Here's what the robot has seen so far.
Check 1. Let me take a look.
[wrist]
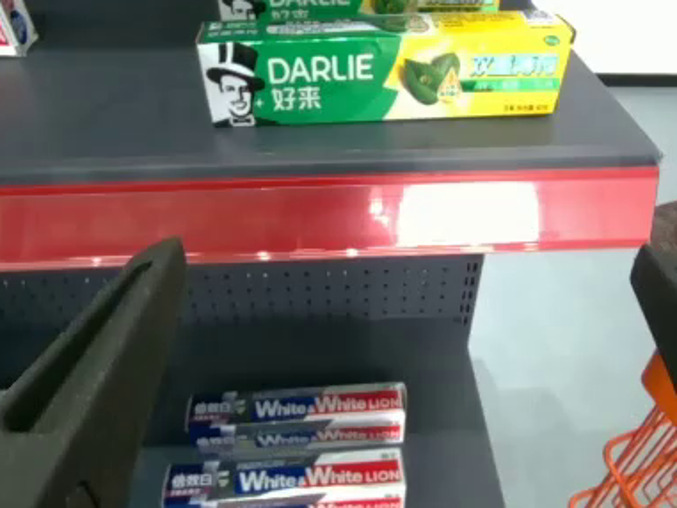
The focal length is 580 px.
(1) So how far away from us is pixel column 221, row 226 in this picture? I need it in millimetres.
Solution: 312 millimetres
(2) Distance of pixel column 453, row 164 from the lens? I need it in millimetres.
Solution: 309 millimetres
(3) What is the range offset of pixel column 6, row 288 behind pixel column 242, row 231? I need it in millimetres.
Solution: 385 millimetres
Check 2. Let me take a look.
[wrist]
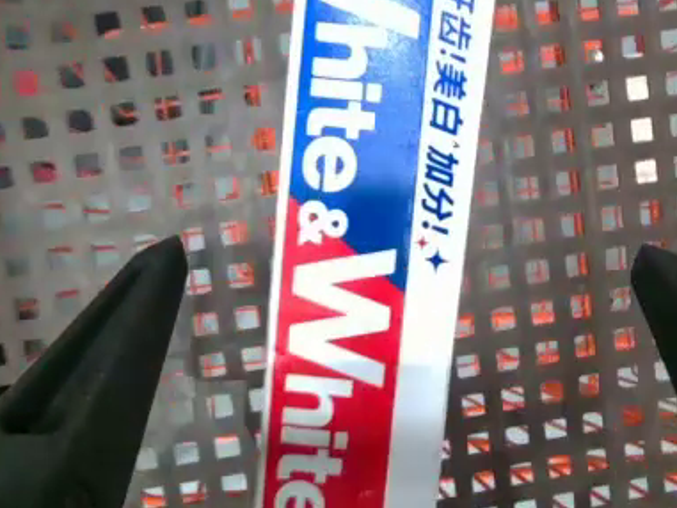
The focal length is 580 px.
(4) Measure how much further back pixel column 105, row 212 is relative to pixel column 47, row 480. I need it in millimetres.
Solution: 85 millimetres
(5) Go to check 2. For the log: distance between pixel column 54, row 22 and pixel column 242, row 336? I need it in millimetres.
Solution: 90 millimetres
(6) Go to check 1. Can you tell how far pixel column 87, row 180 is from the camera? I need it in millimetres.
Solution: 299 millimetres
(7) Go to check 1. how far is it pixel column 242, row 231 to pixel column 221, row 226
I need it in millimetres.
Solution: 11 millimetres
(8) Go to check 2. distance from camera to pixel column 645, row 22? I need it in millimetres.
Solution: 152 millimetres
